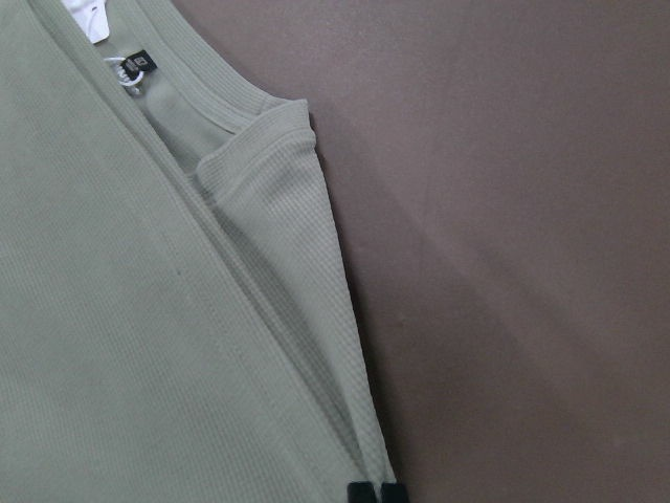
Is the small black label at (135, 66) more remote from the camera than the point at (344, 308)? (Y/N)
Y
